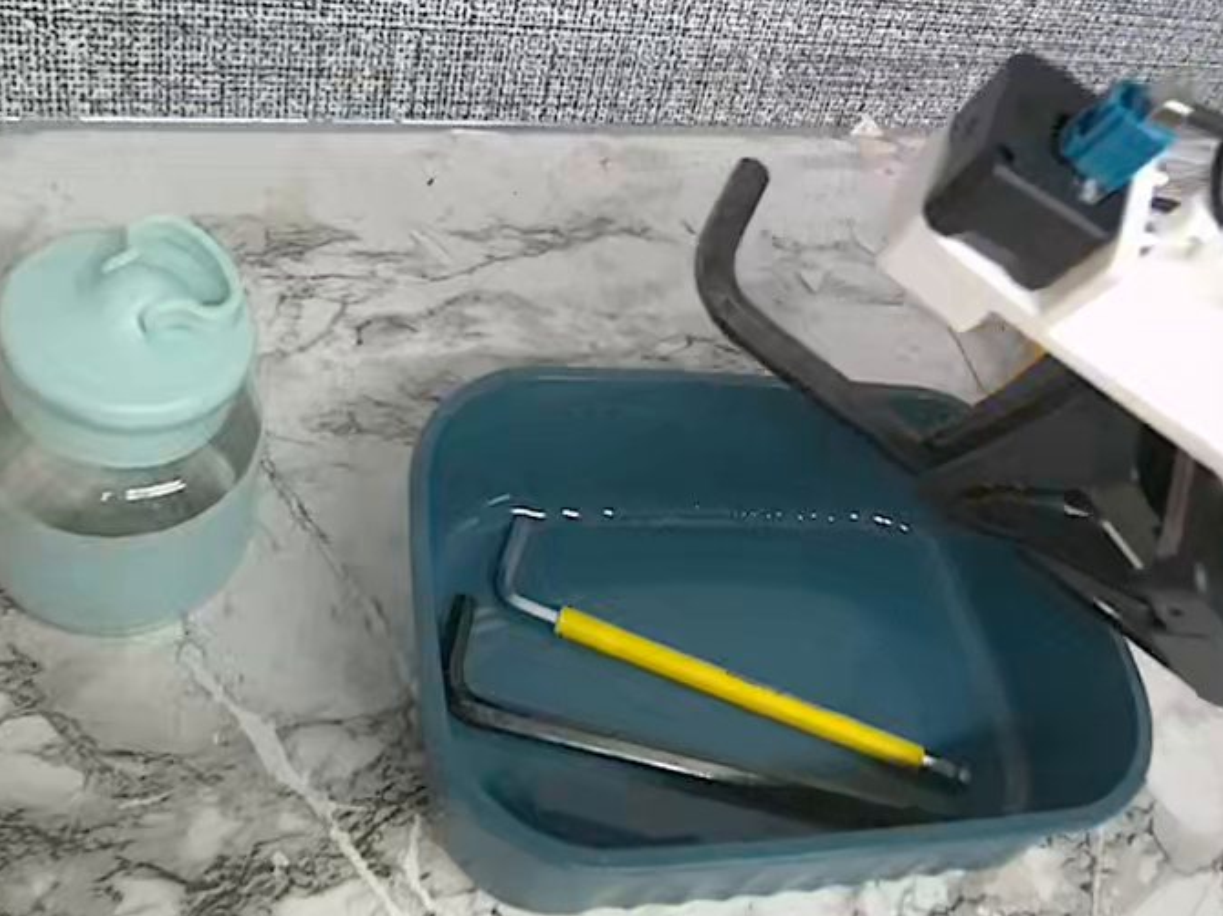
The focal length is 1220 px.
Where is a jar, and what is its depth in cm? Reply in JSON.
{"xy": [121, 420], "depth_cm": 31.8}
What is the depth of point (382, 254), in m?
0.517
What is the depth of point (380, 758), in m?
0.379
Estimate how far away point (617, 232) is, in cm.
57.0
